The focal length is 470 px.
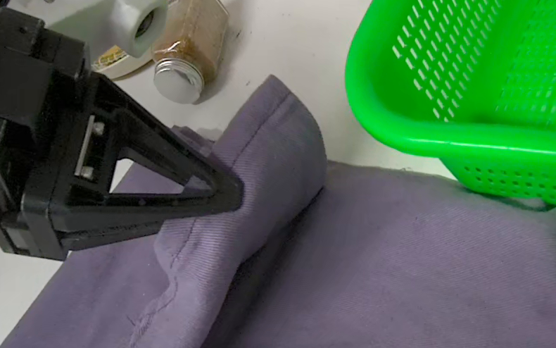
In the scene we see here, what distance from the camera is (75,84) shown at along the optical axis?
8.87 inches

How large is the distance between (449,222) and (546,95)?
0.342ft

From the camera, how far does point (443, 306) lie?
0.255 m

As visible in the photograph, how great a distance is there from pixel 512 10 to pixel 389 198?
0.522 ft

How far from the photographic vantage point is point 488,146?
0.190m

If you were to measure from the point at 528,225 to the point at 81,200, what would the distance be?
0.218 meters

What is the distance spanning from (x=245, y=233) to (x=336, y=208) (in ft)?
0.277

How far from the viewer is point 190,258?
28.0 centimetres

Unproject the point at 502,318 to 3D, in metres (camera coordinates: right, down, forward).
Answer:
(0.121, 0.072, 0.230)

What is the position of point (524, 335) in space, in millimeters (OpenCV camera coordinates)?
(129, 78, 220)

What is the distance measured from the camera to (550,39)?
1.030 ft

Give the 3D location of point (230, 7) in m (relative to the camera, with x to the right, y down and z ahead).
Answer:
(-0.043, -0.171, 0.608)

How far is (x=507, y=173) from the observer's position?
0.235 metres

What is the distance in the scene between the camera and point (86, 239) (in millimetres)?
242

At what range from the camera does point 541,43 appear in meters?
0.316

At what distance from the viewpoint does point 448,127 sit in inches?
8.15
